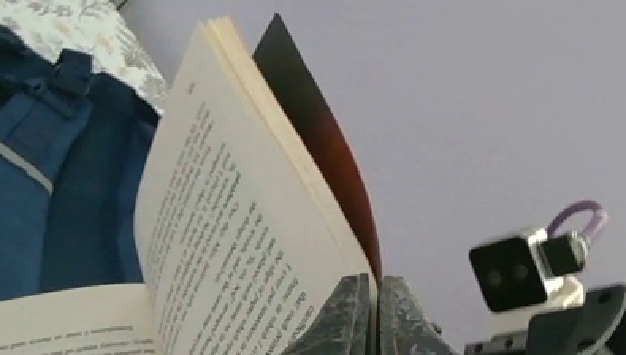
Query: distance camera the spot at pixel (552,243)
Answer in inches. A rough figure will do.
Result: approx. 14 in
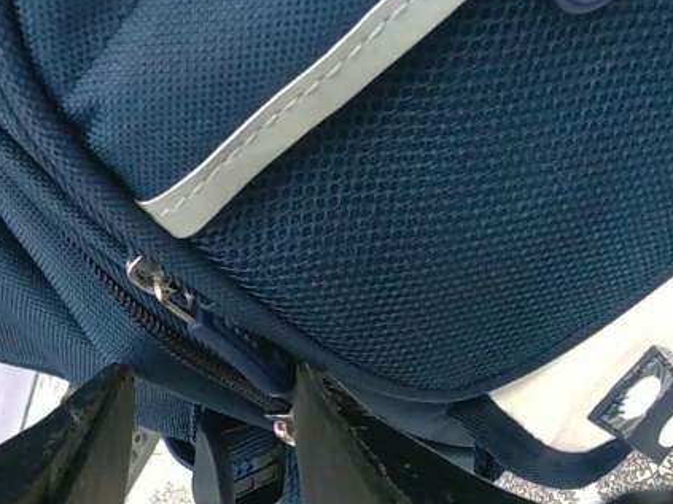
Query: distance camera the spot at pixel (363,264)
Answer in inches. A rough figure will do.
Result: approx. 5 in
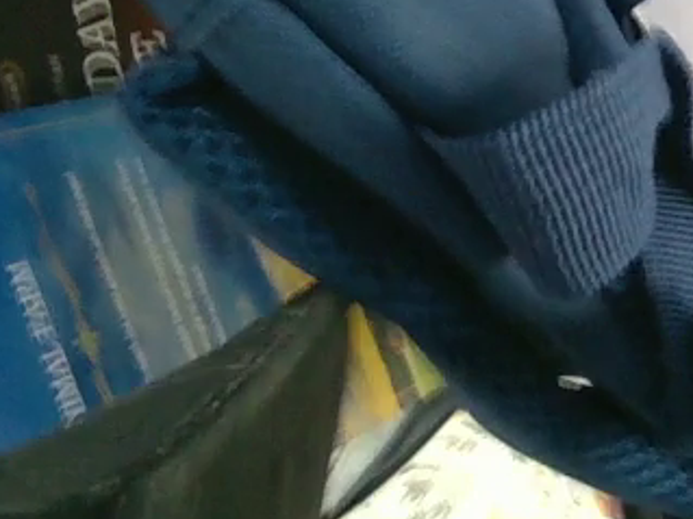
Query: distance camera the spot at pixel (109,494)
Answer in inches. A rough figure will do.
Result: approx. 3 in
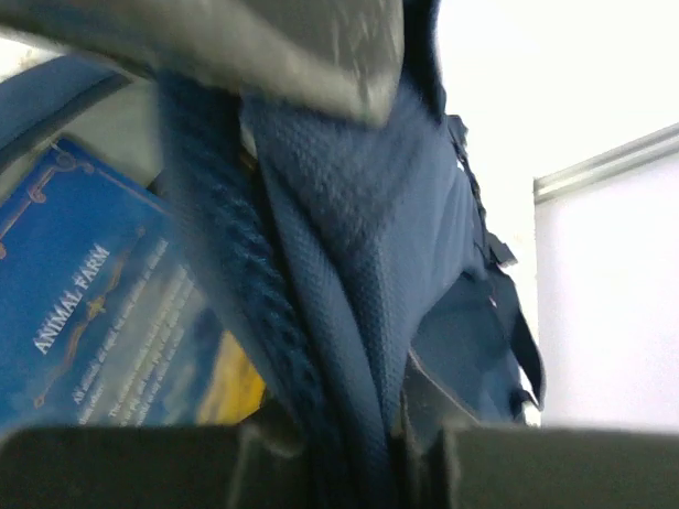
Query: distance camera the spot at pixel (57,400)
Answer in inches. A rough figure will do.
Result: approx. 8 in
